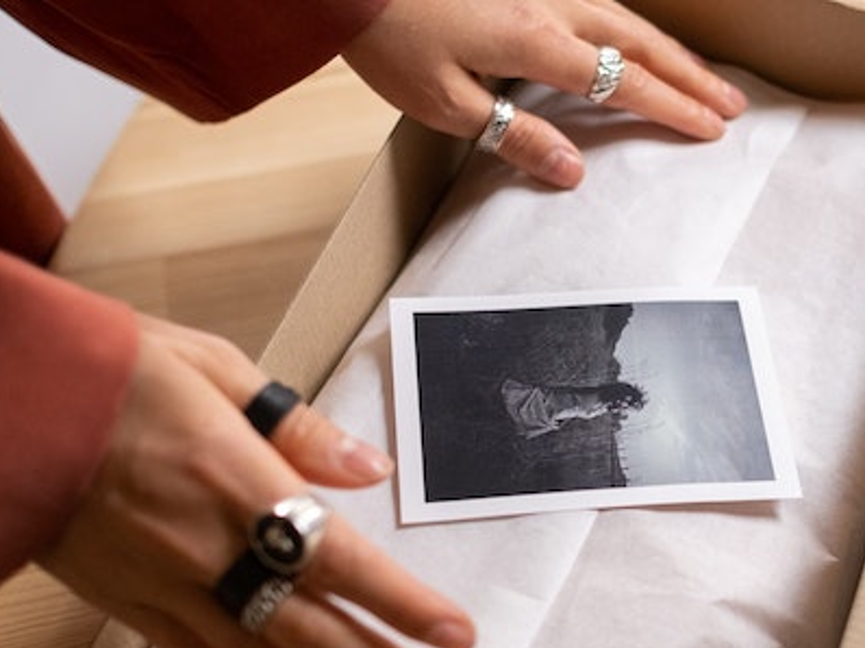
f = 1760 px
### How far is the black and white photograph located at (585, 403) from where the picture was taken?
Depth: 0.667 m.

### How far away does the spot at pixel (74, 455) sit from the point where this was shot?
The spot at pixel (74, 455) sits about 0.520 m away.

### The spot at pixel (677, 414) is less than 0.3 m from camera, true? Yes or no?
No.

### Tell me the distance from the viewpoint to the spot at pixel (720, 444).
I'd say 0.657 m.

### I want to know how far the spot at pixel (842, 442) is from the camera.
About 0.668 m from the camera.

